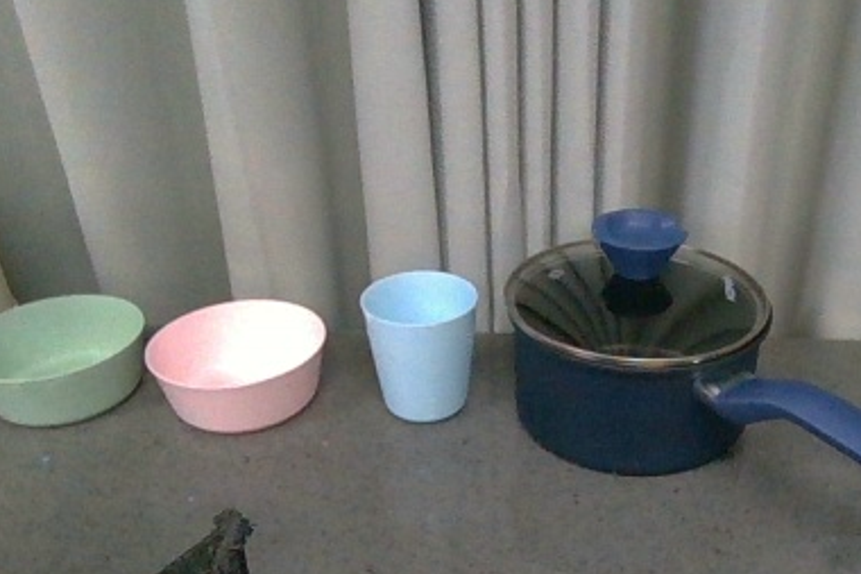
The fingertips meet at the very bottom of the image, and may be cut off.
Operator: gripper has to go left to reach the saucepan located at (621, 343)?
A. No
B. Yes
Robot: A.
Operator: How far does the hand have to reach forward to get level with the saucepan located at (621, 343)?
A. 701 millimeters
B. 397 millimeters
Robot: B.
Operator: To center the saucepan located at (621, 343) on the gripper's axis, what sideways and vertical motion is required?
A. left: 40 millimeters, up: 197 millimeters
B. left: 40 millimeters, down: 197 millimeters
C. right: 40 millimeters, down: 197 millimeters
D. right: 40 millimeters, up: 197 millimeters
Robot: C.
